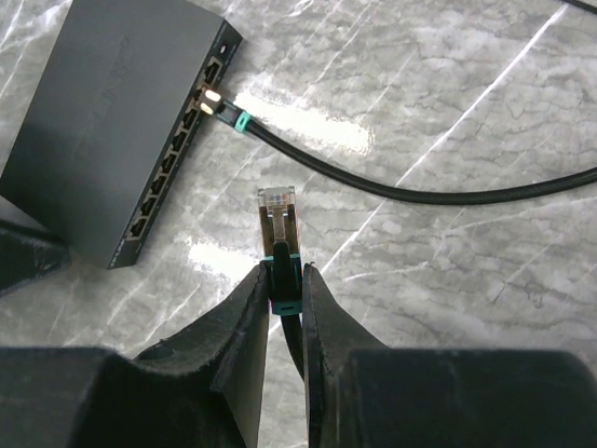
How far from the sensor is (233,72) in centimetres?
25.3

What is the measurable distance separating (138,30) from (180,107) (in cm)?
5.4

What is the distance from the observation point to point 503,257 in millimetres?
215

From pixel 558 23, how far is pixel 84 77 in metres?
0.260

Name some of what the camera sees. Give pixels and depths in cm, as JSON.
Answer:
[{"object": "table", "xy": [465, 86], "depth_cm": 21.8}, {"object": "switch", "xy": [109, 130], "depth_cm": 24.8}, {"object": "plug", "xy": [276, 214], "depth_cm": 13.7}]

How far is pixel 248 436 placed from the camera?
0.092 metres

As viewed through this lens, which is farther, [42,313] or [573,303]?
[42,313]

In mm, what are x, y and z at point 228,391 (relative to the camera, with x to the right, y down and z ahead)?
(-11, 27, 67)

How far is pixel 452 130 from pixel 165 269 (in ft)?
0.616

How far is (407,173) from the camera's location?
0.745 feet

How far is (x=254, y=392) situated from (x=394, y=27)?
0.667 ft

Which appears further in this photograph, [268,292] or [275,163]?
[275,163]

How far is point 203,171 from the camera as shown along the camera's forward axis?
0.853ft

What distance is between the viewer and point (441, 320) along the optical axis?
0.223 metres

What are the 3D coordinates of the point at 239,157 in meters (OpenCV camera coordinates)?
(-0.035, -0.040, 0.253)

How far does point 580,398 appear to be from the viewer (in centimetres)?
3.1

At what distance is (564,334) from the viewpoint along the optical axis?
20.8 cm
